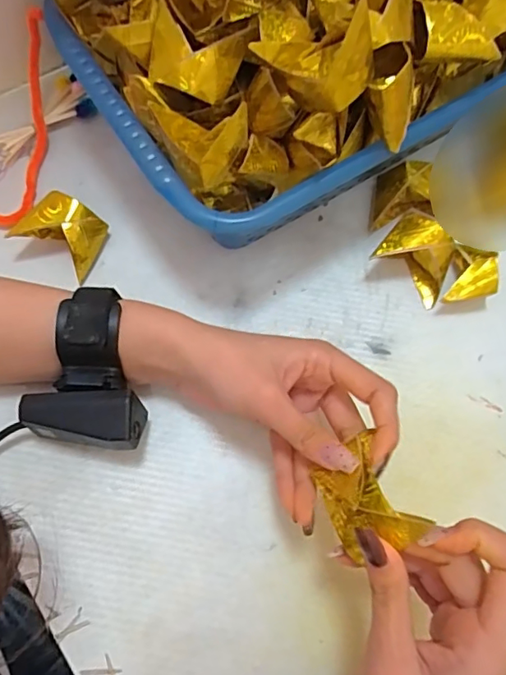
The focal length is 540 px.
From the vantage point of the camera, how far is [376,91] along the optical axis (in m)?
0.30

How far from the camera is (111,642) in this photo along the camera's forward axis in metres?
0.31

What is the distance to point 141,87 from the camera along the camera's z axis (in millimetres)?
311

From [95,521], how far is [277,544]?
113 mm

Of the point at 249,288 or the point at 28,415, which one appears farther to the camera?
the point at 249,288

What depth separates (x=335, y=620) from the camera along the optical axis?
1.041 ft

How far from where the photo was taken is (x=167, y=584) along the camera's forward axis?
0.32 metres

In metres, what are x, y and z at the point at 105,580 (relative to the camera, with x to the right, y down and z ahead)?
(-0.088, 0.145, 0.320)

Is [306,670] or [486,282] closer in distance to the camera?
[306,670]

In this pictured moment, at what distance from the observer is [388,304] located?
38.9cm

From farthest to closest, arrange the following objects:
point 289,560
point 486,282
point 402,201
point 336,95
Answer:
1. point 402,201
2. point 486,282
3. point 289,560
4. point 336,95

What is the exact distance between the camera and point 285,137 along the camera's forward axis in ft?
1.11

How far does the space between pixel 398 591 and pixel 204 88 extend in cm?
28.1

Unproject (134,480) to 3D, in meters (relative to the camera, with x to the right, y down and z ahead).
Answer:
(-0.075, 0.091, 0.341)

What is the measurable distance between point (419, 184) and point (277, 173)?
11.9 centimetres

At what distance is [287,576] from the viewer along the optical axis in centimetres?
32.5

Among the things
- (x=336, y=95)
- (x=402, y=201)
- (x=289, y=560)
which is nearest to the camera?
(x=336, y=95)

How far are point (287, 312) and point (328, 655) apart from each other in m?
0.22

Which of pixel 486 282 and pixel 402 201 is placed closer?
pixel 486 282

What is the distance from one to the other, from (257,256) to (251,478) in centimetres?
15.8

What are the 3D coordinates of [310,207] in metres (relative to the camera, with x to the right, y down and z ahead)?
(0.043, -0.097, 0.400)

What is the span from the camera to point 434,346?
0.38 metres

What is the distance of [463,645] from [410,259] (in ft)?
0.84
